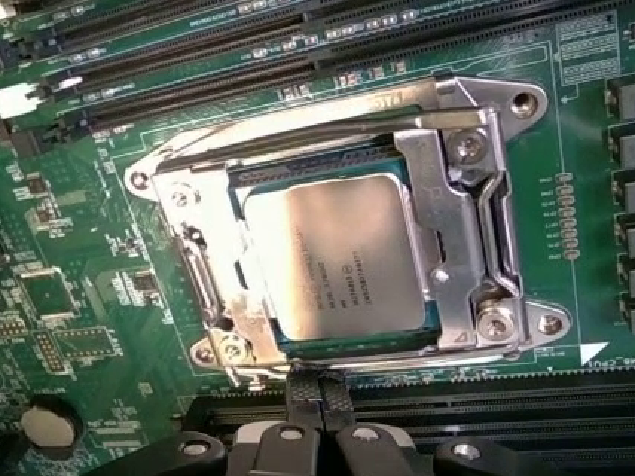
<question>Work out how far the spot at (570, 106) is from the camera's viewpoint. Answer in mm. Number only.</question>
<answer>128</answer>
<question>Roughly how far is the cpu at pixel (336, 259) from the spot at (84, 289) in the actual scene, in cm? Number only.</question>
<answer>8.1</answer>
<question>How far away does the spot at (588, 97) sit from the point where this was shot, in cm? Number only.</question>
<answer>12.7</answer>
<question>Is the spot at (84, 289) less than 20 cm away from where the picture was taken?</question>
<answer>yep</answer>
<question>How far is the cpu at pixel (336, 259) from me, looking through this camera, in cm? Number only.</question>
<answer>14.4</answer>
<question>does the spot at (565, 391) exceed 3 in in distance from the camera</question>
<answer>yep</answer>
